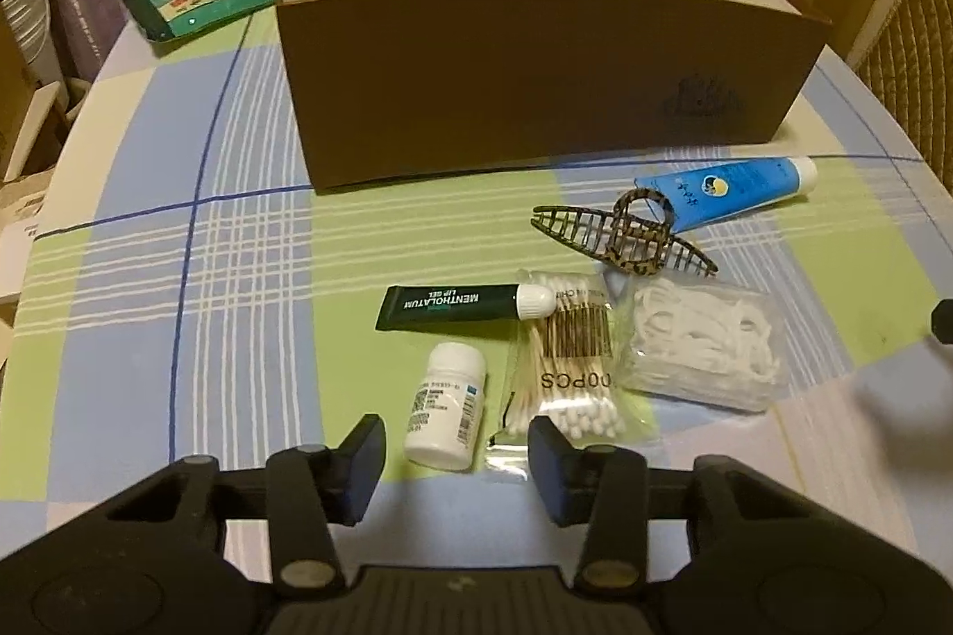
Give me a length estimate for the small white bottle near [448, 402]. 52mm
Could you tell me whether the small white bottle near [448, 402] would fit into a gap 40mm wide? yes
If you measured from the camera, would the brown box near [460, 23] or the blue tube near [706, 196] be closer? the brown box
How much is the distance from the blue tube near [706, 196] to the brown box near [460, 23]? 187mm
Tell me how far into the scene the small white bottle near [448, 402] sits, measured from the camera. 197mm
